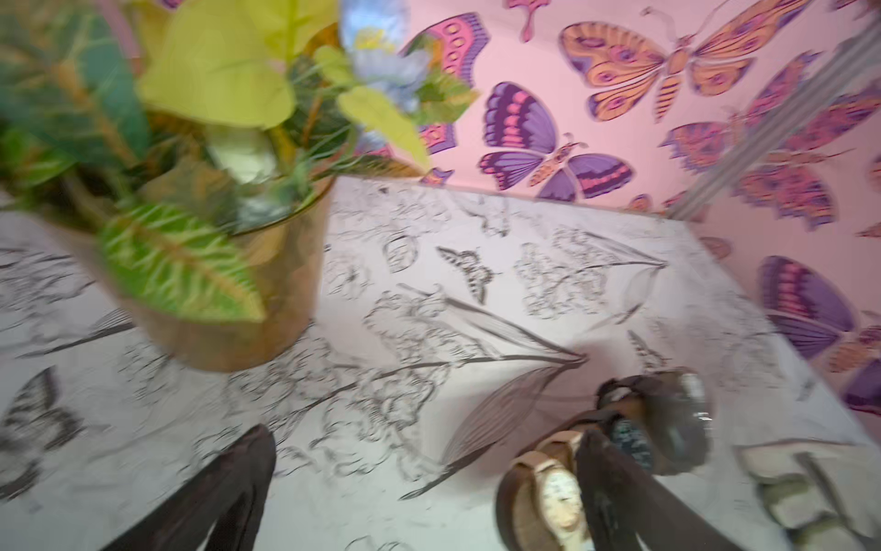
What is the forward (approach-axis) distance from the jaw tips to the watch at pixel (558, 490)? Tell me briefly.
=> Approximately 5.0 centimetres.
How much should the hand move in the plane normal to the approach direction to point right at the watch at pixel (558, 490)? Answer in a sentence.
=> The gripper should go 8.2 centimetres right and 11.2 centimetres down.
